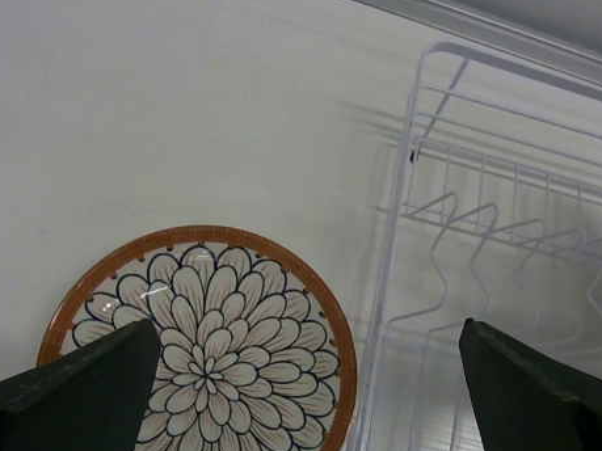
**left or right: which way does the rack near (526, 210) go to reach the petal-patterned plate near (249, 409)?**
left

**Starting from the rack near (526, 210), which way in the image do you go to reach the petal-patterned plate near (249, 409): up or down?**
down

